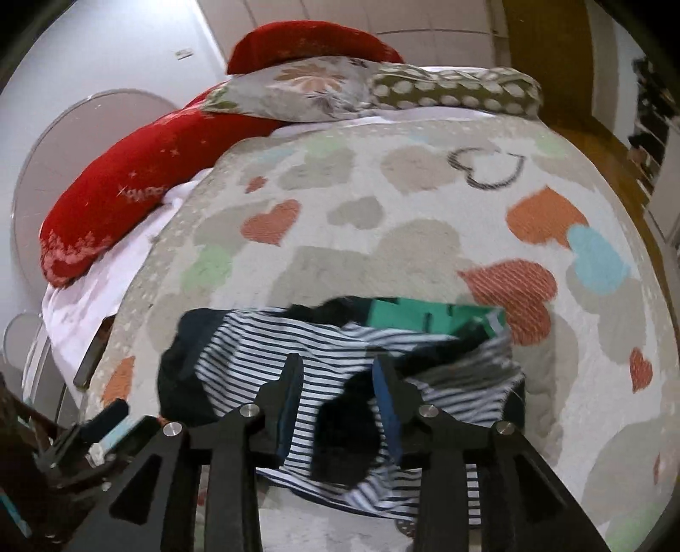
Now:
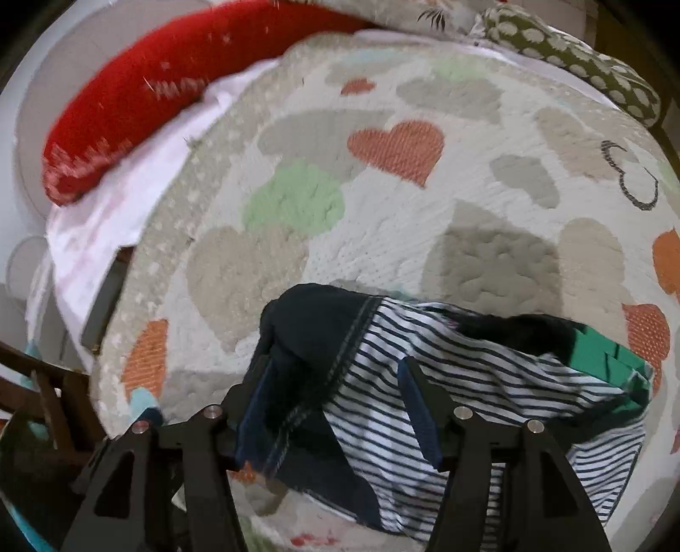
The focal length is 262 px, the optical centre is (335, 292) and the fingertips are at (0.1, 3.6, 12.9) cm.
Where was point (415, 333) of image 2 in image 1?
[247, 323]
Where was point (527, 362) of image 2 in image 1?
[329, 330]
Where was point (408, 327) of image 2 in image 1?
[244, 321]
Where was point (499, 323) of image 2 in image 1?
[307, 310]
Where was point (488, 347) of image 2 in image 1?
[289, 322]
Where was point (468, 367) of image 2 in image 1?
[276, 338]
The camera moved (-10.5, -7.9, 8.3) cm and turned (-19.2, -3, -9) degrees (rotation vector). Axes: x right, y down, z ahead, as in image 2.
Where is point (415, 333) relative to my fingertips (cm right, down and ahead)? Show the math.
In image 1: (247, 323)
Lens distortion: small
With the camera's turn undone = (247, 323) rotated by (19.2, 3, 9) degrees = (263, 221)
Shift in x = 263 − 415 = -152 px
Pixels from centre = 263 − 335 = -72 px
Depth = (focal length × move right − pixels from centre × move ahead) ÷ shift = (262 × (-10.5) − (-72) × 8.3) ÷ (-152) = (-2751 − (-597.6)) ÷ (-152) = -2153.4 ÷ (-152) = 14.2 cm
Right of the camera ≈ 4.5 cm
Down from the camera ≈ 2.3 cm
Offset = (right, down, depth) − fingertips = (4.5, 2.3, 14.2) − (0.1, 3.6, 12.9) = (4.4, -1.3, 1.3) cm
Between the fingers? maybe
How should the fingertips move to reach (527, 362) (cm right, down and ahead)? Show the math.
In image 1: (329, 330)
Lens distortion: too large to triangulate
Depth ≈ 11.6 cm
Right of the camera ≈ 11.0 cm
Down from the camera ≈ 4.0 cm
Offset = (right, down, depth) − fingertips = (11.0, 4.0, 11.6) − (0.1, 3.6, 12.9) = (10.9, 0.4, -1.3) cm
Between the fingers? no
